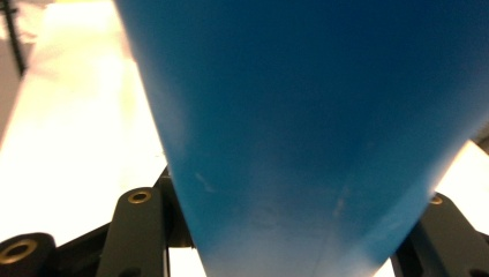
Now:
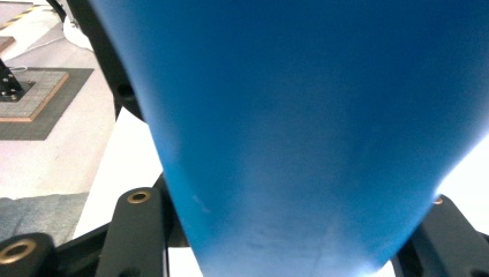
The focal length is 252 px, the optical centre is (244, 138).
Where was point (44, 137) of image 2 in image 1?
out of view
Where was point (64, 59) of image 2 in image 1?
out of view
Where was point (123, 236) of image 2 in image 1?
on the gripper
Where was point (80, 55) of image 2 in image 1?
out of view
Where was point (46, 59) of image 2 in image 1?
out of view
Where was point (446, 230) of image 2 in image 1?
on the gripper
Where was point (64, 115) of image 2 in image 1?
out of view
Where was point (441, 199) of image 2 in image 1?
on the gripper
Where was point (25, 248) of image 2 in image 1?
on the gripper
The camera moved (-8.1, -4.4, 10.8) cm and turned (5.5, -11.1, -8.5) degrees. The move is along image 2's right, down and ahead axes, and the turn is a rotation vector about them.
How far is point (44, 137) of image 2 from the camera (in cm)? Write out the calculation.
Same point in image 1: out of view, so can't triangulate
Estimated depth: about 110.4 cm
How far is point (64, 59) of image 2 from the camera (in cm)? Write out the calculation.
Same point in image 1: out of view, so can't triangulate
Estimated depth: about 156.5 cm
